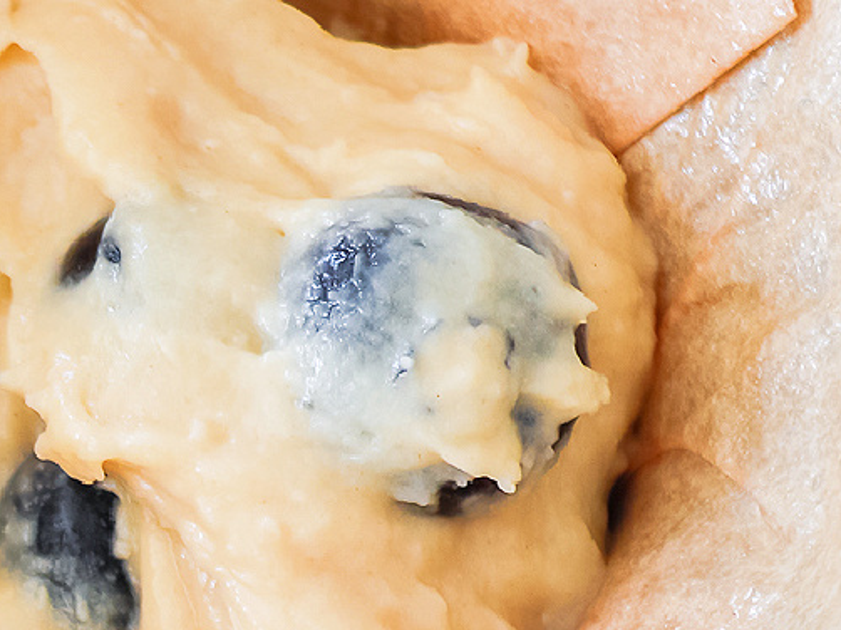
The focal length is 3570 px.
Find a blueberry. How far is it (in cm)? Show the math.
Location: (399, 312)
Endpoints: (394, 196), (448, 516)
Size in the image = √((448 − 394)² + (516 − 196)²) = 325 px
Actual size ≈ 1.8 cm
Depth = focal length × actual size / size in the image = 3570 × 1.8 / 325 = 19.8 cm
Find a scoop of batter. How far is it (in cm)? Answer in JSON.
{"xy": [175, 397], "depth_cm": 19.6}
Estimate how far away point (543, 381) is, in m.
0.20
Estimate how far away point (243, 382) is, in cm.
19.7
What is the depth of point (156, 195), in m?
0.20
